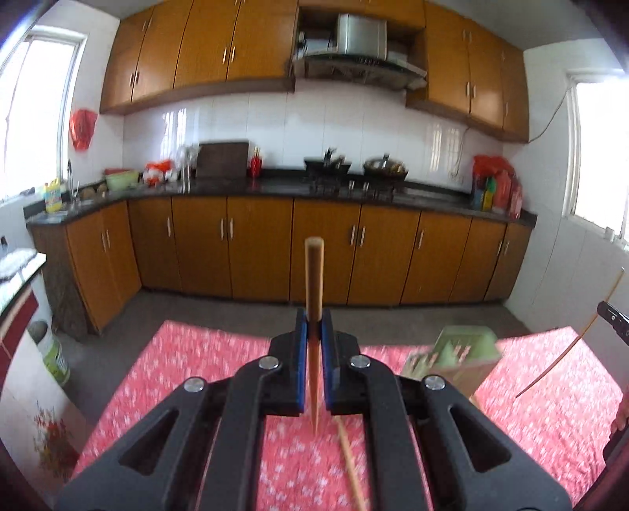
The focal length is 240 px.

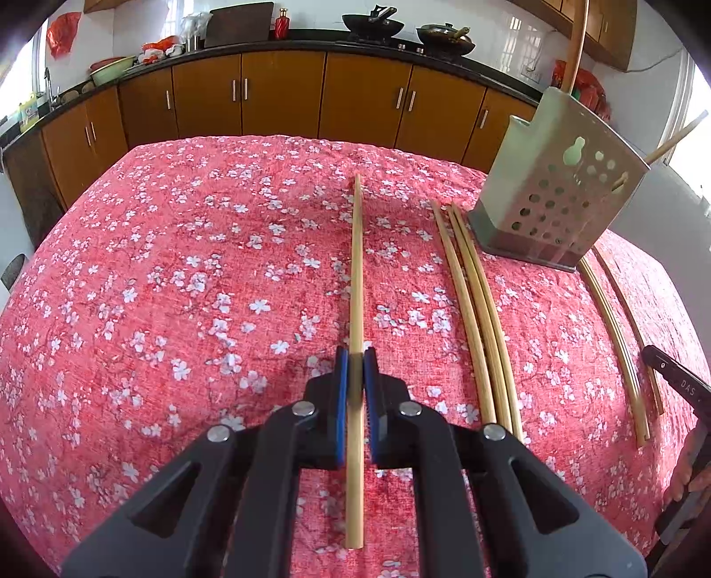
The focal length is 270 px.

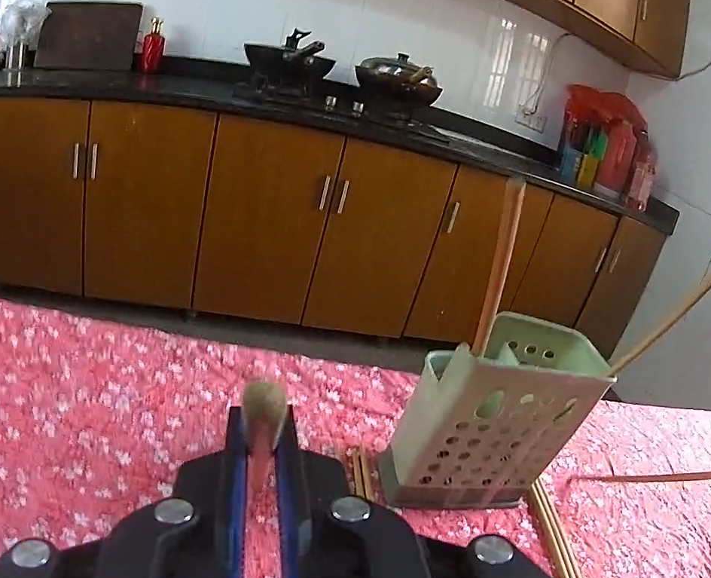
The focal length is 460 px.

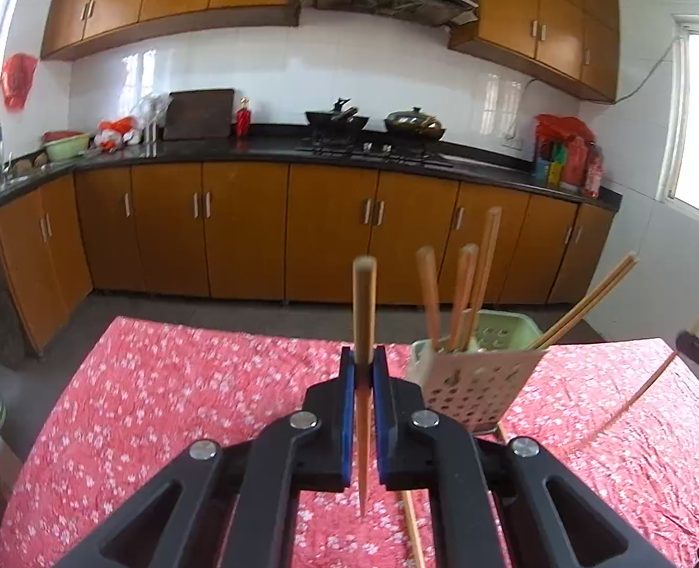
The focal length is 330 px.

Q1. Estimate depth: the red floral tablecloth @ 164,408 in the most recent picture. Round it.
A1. About 32 centimetres.

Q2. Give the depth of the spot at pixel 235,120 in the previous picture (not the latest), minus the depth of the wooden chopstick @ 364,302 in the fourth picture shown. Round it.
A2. 114 centimetres.

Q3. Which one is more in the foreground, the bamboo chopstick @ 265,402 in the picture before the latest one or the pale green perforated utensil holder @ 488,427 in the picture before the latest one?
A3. The bamboo chopstick.

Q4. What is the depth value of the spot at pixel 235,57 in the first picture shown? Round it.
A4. About 110 centimetres.

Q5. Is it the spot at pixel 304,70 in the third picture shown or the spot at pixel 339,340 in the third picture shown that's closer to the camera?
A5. The spot at pixel 304,70 in the third picture shown.

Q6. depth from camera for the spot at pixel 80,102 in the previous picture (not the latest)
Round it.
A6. About 109 centimetres.

